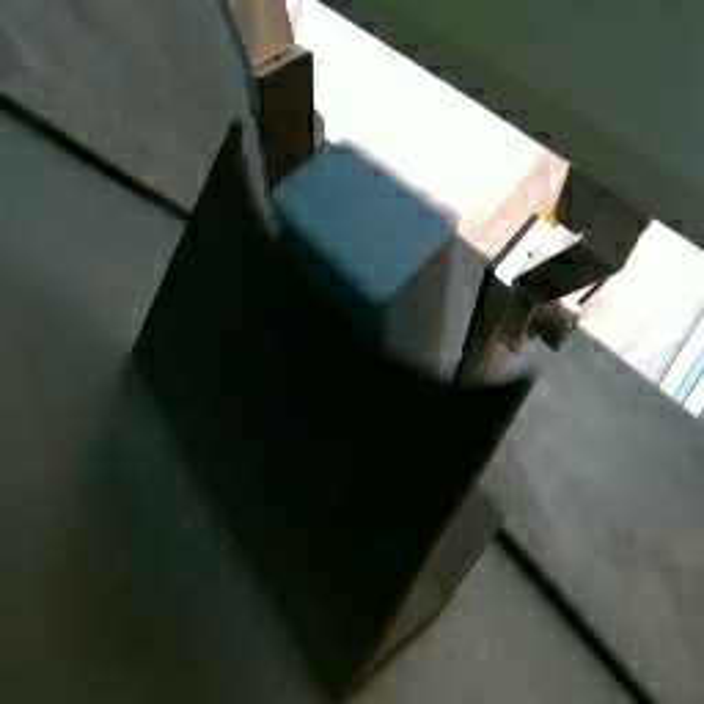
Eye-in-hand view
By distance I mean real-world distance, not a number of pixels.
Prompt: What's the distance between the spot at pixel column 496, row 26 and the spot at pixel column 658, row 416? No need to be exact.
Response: 0.38m.

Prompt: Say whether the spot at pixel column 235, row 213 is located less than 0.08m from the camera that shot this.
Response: No.

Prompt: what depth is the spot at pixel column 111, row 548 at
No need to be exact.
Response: 0.09m.

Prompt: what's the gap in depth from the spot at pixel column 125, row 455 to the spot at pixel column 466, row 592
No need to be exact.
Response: 0.08m.

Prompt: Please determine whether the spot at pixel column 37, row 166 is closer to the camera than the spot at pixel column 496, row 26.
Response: No.

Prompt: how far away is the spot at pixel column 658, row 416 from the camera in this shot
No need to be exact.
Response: 0.36m.

